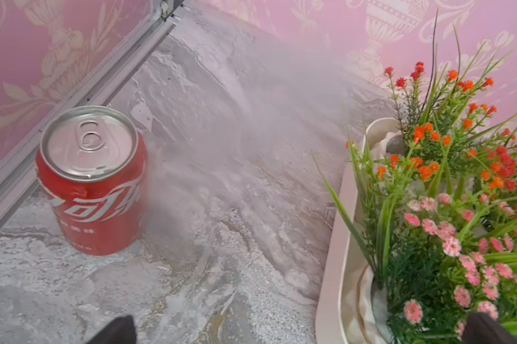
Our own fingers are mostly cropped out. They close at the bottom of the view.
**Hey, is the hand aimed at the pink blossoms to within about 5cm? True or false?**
false

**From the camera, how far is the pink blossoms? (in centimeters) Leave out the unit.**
19.8

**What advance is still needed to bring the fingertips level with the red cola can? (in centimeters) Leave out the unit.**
10.9

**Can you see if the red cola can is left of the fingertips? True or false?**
true

